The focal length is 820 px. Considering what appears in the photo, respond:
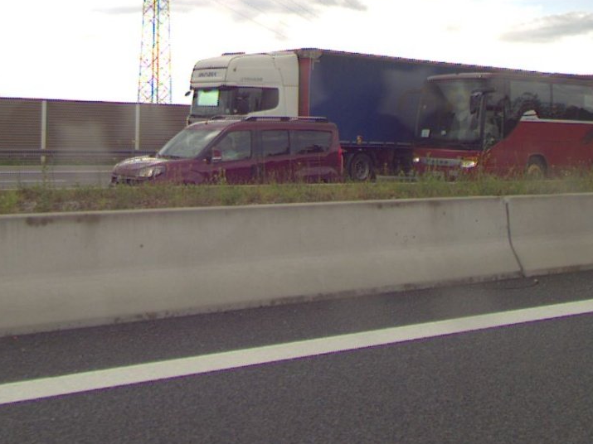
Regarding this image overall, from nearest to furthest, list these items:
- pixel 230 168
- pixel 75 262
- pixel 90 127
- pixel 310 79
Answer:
pixel 75 262, pixel 230 168, pixel 310 79, pixel 90 127

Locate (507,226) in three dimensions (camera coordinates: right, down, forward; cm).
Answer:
(219, 3, 913)

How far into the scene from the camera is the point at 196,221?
22.0 feet

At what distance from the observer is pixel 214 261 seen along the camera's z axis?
6.79 m

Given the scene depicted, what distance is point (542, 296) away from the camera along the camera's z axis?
766 centimetres

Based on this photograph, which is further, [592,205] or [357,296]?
[592,205]

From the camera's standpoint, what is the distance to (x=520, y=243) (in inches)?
361

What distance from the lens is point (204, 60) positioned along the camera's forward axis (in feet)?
80.4

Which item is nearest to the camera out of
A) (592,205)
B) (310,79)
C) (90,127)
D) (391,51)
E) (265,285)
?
(265,285)

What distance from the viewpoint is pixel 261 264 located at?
708 centimetres

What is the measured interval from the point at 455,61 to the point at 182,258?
23418 mm

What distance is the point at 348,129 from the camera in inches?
651

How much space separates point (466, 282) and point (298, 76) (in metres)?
16.9

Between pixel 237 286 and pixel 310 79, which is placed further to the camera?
pixel 310 79

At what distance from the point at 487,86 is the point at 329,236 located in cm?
1752

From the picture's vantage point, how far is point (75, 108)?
38.1 meters

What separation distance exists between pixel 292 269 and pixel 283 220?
1.34 ft

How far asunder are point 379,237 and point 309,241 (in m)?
0.85

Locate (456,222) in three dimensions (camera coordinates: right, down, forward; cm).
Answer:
(158, -1, 863)

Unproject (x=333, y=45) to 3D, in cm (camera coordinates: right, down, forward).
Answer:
(111, -519, 2498)

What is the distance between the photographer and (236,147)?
1479 centimetres

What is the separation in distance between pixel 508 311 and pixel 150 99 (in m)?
35.3
